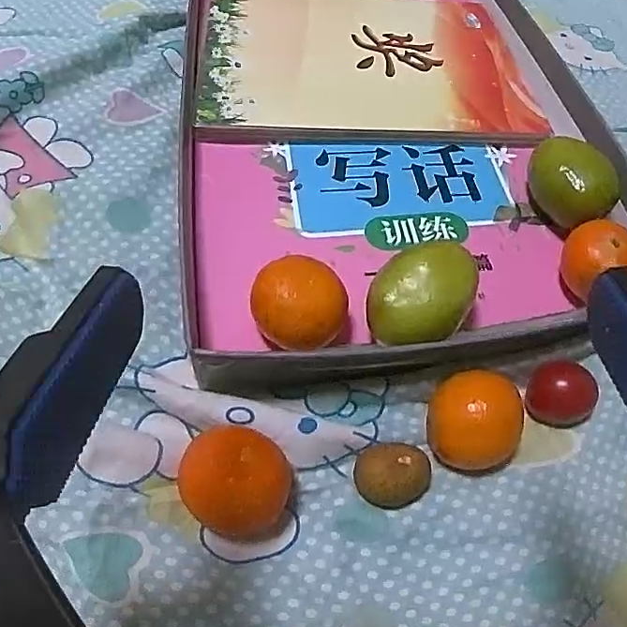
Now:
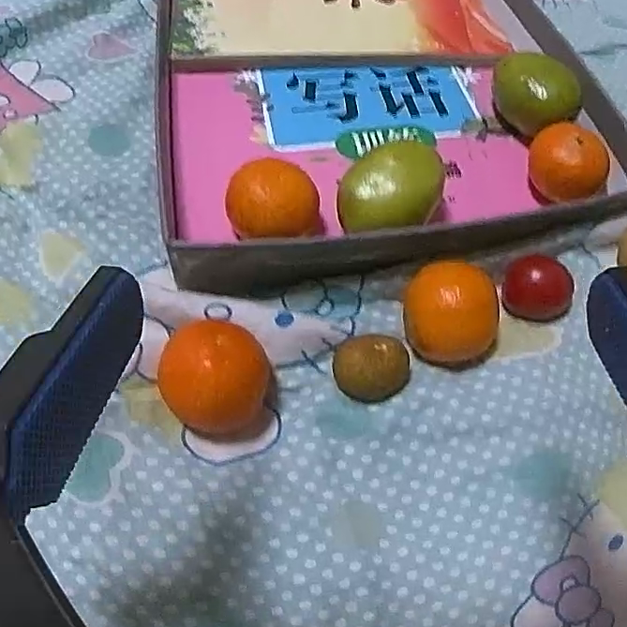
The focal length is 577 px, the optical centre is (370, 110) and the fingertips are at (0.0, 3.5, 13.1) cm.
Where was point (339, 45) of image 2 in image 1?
[372, 119]
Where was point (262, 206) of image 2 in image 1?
[290, 313]
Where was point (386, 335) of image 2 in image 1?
[409, 444]
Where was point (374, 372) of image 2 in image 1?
[396, 485]
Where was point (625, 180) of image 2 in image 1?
out of view
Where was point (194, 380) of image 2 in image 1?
[214, 481]
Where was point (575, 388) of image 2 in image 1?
[590, 494]
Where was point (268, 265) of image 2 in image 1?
[293, 371]
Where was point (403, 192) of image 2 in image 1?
[435, 303]
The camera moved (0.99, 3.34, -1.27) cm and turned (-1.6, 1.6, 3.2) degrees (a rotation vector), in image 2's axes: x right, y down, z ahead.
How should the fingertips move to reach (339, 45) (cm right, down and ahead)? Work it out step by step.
In image 1: (372, 119)
Lens distortion: small
Without the rotation = (372, 119) rotated by (1.6, -1.6, -3.2) degrees = (356, 103)
Parallax in y = 103 - 45 = 58 px
Pixels from centre = 103 - 110 = -7 px
Depth = (focal length · move down - pixels from centre · move ahead) / parallax = (577 · 3.34 - (-7) · (-1.27)) / 58 = (1927.18 - 8.89) / 58 = 1918.29 / 58 = 33.1 cm
Right of the camera = (x - centre x) · depth / focal length = (339 - 370) · 33.1 / 577 = -1.8 cm
Down from the camera = (y - centre y) · depth / focal length = (45 - 110) · 33.1 / 577 = -3.7 cm
From the fingertips = (right, down, depth) - fingertips = (-1.8, -3.7, 33.1) - (0.0, 3.5, 13.1) = (-1.8, -7.2, 20.0) cm
Would closing now pinch that exact spot? no
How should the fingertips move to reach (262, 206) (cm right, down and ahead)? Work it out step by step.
In image 1: (290, 313)
Lens distortion: too large to triangulate
Depth by eye ≈ 21.4 cm
Right of the camera = (x - centre x) · depth / focal length = (262 - 370) · 21.4 / 577 = -4.0 cm
Down from the camera = (y - centre y) · depth / focal length = (206 - 110) · 21.4 / 577 = 3.6 cm
From the fingertips = (right, down, depth) - fingertips = (-4.0, 3.6, 21.4) - (0.0, 3.5, 13.1) = (-4.0, 0.1, 8.3) cm
Would closing now pinch that exact spot? no
